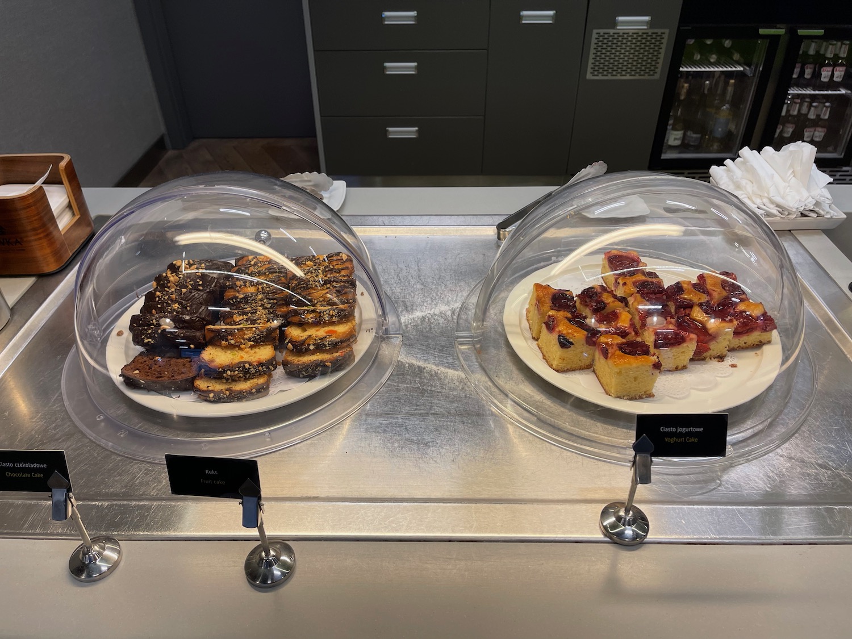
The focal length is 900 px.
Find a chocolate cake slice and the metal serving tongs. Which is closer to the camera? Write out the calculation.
Chocolate cake slice: pixel (238, 361), depth ≈ 91.6 cm
Metal serving tongs: pixel (529, 207), depth ≈ 116.5 cm
Depths: 91.6 < 116.5
Closer to the camera: chocolate cake slice
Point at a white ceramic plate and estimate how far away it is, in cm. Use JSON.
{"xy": [669, 383], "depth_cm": 92.2}
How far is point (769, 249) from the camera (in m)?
1.007
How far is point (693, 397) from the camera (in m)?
0.903
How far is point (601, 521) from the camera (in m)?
0.812
